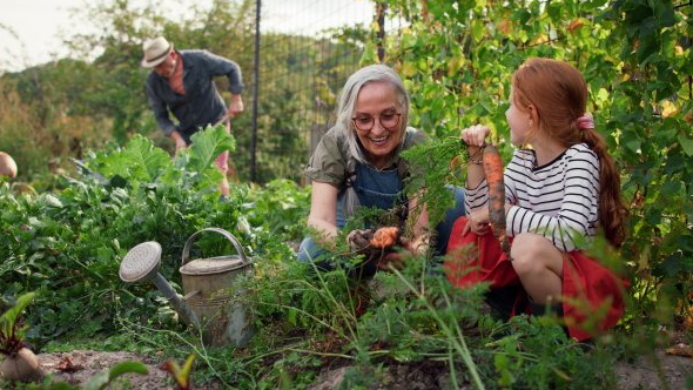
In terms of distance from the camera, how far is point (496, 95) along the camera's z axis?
133 inches

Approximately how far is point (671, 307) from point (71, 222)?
112 inches

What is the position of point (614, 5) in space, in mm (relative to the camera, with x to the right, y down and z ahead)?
(1011, -714, 2117)

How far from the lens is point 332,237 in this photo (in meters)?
2.07

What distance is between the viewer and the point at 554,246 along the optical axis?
6.49 ft

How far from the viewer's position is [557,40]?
318cm

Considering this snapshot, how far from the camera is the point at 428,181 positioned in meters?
2.08

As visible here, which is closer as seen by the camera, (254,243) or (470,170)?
(470,170)

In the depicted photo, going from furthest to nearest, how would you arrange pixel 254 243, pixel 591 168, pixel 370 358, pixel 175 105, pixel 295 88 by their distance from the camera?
pixel 295 88, pixel 175 105, pixel 254 243, pixel 591 168, pixel 370 358

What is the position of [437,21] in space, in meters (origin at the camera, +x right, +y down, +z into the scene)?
(0.56, -1.06, 3.43)

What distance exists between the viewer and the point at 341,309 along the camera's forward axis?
1.82 metres

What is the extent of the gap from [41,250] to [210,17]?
27.9ft

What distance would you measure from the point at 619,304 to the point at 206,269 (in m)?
1.55

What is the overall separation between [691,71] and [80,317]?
266cm

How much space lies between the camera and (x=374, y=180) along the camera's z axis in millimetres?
2738

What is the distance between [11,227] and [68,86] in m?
9.45

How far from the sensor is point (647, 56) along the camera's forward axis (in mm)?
2114

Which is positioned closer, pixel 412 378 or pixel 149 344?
pixel 412 378

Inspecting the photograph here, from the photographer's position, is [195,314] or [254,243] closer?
[195,314]

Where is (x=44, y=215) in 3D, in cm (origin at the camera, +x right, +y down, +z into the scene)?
(-160, 11, 299)

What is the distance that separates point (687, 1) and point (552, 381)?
5.57 feet

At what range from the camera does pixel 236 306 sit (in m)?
2.21

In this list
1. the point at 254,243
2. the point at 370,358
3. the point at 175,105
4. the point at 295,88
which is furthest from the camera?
the point at 295,88
